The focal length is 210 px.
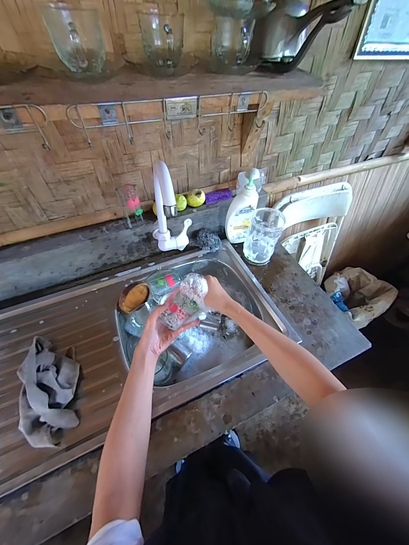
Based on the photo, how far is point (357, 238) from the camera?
1.244 meters

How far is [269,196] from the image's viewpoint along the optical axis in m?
0.819

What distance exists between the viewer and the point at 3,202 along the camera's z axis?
0.514 meters

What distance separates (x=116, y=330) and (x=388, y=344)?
67.85 inches

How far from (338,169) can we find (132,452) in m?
1.146

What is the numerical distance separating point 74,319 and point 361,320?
1.237m

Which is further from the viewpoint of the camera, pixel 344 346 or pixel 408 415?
pixel 408 415

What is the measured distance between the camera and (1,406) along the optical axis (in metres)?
0.463

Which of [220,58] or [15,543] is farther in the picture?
[220,58]

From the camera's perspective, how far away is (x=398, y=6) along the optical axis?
0.601 m

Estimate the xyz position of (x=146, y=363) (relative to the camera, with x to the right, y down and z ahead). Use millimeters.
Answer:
(-113, 175, 405)

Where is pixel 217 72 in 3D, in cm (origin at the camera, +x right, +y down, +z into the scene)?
(2.7, -43.0, 45.1)

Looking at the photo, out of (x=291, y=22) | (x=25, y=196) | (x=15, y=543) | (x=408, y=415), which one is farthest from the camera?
(x=408, y=415)

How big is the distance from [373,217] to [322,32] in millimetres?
973

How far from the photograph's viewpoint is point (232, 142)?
0.646m

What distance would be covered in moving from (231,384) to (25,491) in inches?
16.13

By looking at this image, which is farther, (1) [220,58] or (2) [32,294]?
(2) [32,294]

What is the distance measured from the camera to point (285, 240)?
0.912 m

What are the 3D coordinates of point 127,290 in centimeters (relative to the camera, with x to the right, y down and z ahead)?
(-21.3, 5.0, 58.0)

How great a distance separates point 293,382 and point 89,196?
653 millimetres

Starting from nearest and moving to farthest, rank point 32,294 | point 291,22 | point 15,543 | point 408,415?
point 15,543
point 291,22
point 32,294
point 408,415

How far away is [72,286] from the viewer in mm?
627

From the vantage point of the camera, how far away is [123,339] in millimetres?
555
